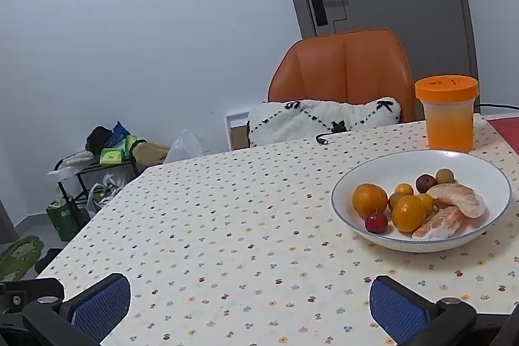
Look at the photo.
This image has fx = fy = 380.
I need the width of the small round orange fruit seen at (369, 198).

~0.040 m

which one is more distant the small round orange fruit seen at (369, 198) or the orange-lidded cup seen at (448, 96)

The orange-lidded cup

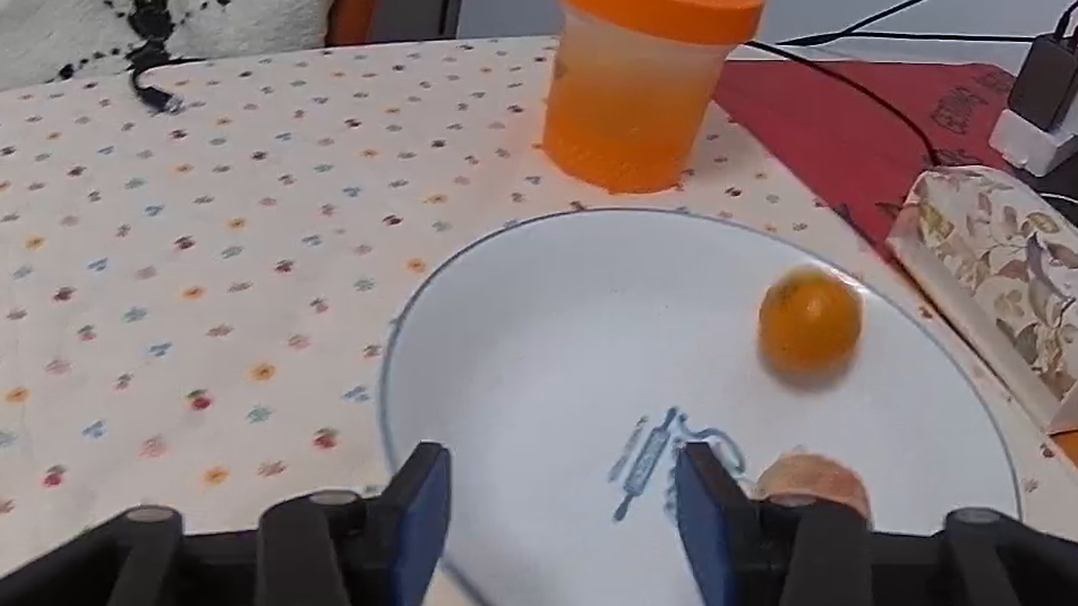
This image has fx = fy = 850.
I need the width of the orange seen at (811, 321).

~0.038 m

which one is more distant the orange seen at (811, 321) or the orange-lidded translucent container seen at (653, 15)

The orange-lidded translucent container

